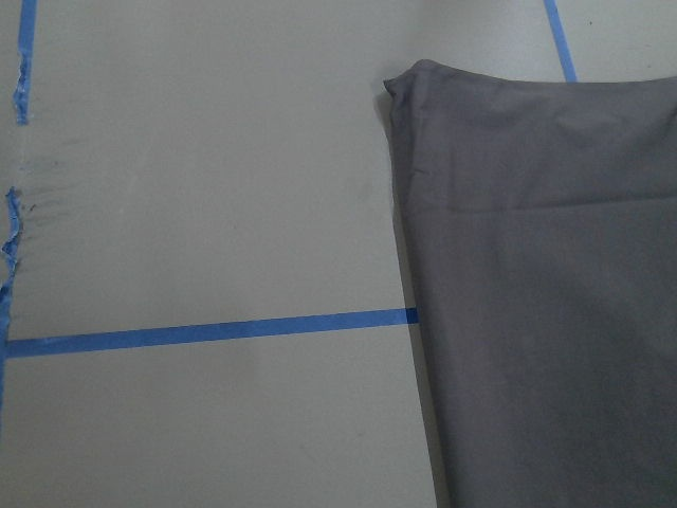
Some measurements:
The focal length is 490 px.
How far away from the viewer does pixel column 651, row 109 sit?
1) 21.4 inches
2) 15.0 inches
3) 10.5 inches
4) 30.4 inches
2)
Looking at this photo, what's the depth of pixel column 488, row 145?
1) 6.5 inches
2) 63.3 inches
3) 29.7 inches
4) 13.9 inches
4)
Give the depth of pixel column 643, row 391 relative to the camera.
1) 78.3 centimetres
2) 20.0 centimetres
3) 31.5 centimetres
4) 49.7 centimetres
3)
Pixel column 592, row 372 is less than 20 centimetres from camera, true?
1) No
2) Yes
1)
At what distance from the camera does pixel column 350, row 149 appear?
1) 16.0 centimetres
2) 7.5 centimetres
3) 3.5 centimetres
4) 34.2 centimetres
4)
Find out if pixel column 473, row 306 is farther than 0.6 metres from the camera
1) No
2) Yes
1)
